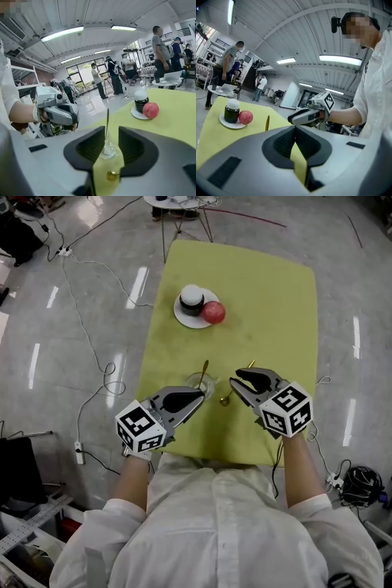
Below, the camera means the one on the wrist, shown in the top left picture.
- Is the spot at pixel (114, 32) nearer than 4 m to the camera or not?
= yes
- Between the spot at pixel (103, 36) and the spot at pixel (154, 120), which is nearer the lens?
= spot at pixel (154, 120)
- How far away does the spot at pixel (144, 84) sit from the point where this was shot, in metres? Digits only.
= 2.65
